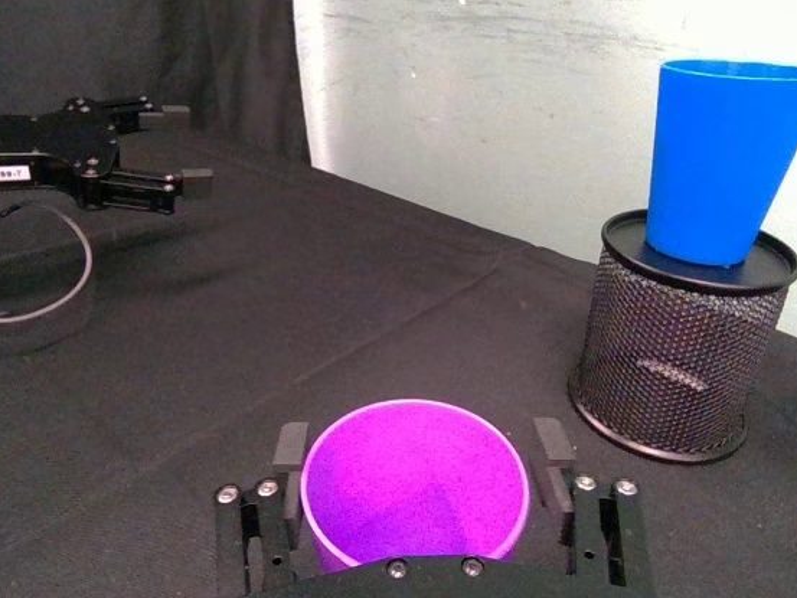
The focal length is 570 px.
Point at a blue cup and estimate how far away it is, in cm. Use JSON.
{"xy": [725, 159], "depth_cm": 22.5}
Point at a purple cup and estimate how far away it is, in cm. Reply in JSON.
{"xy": [412, 482], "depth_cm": 16.9}
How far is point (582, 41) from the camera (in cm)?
70.6
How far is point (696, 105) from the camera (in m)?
0.22
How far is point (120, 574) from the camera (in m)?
0.22
